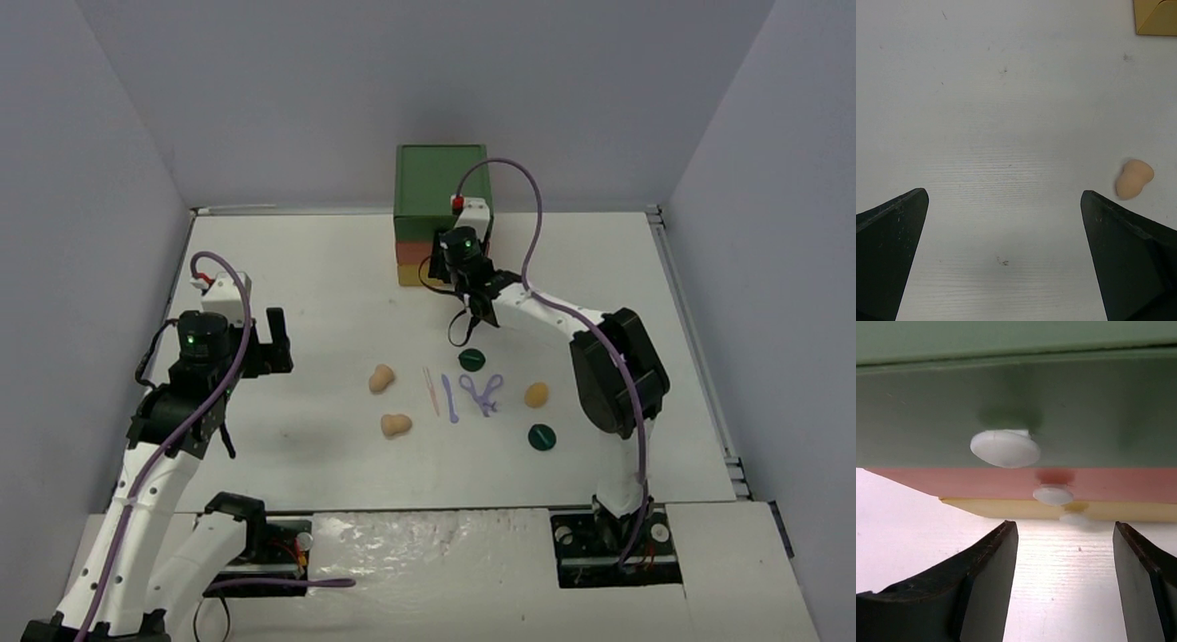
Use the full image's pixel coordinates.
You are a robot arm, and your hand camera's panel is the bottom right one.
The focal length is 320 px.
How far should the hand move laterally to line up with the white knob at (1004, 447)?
Left: 1.7 centimetres

